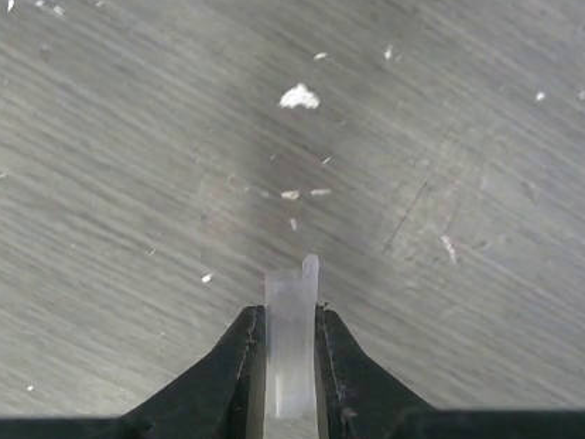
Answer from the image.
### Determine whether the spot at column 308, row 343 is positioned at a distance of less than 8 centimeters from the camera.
no

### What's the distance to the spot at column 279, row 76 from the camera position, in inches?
roughly 6.2 inches

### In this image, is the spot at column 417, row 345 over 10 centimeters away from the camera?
yes

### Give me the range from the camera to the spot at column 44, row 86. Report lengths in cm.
roughly 16.0 centimeters

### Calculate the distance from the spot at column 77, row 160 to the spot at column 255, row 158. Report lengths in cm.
roughly 5.3 centimeters

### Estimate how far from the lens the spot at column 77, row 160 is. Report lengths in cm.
roughly 16.6 centimeters

